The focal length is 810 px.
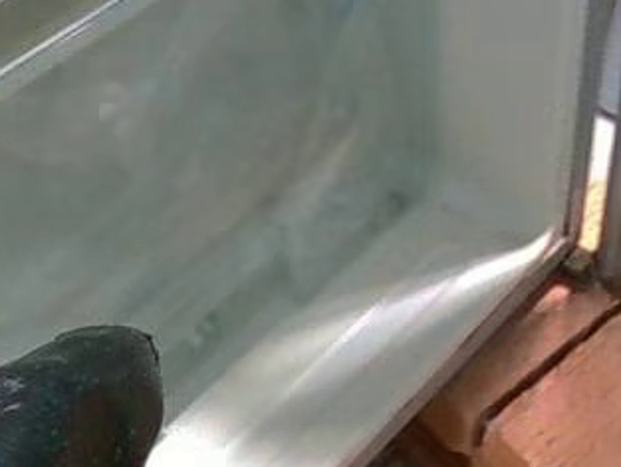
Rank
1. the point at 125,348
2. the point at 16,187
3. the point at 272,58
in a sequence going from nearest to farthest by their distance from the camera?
1. the point at 125,348
2. the point at 16,187
3. the point at 272,58

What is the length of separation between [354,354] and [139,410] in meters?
0.355

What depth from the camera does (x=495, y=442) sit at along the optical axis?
468mm

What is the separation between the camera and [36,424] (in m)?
0.070

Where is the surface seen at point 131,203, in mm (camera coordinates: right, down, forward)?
(-78, -12, 365)

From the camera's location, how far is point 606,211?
0.454 m

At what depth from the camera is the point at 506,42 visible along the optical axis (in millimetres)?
418

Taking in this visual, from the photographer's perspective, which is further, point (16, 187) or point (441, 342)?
point (441, 342)

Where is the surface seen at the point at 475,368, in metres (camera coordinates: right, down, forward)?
(0.101, 0.083, 0.488)

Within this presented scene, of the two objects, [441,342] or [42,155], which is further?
[441,342]

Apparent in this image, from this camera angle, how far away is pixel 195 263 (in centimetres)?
41.0

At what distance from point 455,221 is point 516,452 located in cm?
14.3

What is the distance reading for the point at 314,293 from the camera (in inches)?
18.59

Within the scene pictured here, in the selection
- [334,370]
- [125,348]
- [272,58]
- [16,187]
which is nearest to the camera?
[125,348]

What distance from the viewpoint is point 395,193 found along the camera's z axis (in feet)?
1.669

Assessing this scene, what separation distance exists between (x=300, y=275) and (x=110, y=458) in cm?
38.8

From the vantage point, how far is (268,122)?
403 mm

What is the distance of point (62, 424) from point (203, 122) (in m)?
0.308

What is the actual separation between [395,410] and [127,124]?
199 mm

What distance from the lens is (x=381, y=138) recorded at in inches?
18.76

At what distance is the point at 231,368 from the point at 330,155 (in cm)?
12.8

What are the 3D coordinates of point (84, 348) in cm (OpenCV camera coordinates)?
(-2.4, 1.2, 8.7)
